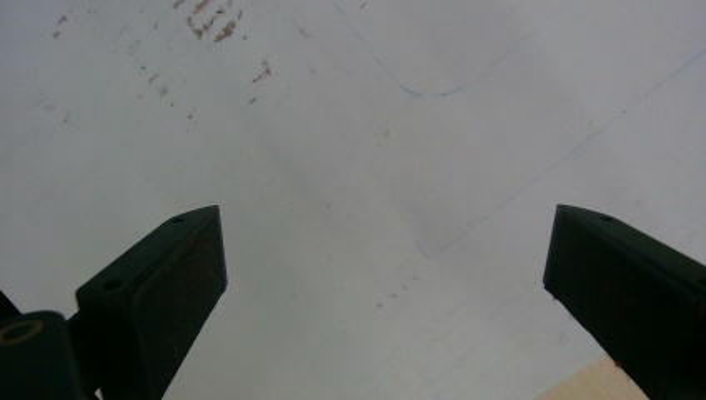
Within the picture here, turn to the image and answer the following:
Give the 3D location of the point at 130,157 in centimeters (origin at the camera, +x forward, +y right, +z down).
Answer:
(23.3, -14.3, -2.8)

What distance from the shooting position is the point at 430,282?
0.23 meters

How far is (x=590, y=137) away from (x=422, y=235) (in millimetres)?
115

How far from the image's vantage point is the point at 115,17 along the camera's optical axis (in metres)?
0.22

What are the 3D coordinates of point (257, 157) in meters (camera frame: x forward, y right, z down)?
(0.228, -0.059, -0.027)

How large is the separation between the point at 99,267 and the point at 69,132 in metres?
0.09

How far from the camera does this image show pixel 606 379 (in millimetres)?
228

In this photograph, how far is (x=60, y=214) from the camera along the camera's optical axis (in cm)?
24.1

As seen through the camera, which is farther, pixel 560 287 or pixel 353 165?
pixel 353 165

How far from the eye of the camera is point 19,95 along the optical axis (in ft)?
0.76

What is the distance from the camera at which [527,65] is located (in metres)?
0.21

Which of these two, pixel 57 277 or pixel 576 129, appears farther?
pixel 57 277

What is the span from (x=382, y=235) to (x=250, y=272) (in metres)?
0.09

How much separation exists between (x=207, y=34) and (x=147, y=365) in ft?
0.69

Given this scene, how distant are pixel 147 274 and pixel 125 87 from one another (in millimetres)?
212

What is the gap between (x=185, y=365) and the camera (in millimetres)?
248

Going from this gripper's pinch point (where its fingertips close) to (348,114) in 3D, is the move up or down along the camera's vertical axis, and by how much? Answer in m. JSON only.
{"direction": "up", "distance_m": 0.061}

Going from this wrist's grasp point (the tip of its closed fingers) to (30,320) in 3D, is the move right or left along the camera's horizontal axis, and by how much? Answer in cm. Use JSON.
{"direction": "left", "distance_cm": 6.0}

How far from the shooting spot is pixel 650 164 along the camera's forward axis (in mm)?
213

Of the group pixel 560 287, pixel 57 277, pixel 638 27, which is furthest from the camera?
pixel 57 277

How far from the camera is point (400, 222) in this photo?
227mm

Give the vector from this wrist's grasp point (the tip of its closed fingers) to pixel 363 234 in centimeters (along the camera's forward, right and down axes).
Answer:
(11.7, -0.1, 1.3)

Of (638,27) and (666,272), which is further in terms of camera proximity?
(638,27)

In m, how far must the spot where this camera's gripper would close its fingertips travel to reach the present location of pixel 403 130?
0.12

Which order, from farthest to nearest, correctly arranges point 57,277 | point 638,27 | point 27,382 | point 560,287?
point 57,277 → point 638,27 → point 560,287 → point 27,382

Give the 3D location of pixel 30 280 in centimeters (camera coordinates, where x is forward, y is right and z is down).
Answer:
(24.8, -22.2, 5.5)
